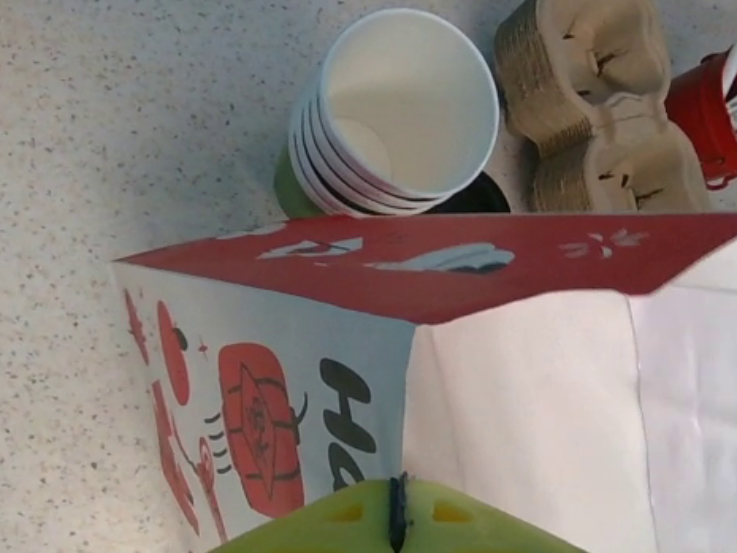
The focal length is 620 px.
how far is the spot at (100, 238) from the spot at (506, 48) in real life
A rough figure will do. 31 centimetres
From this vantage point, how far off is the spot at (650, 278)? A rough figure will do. 11 centimetres
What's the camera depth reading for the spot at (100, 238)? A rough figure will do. 39 centimetres
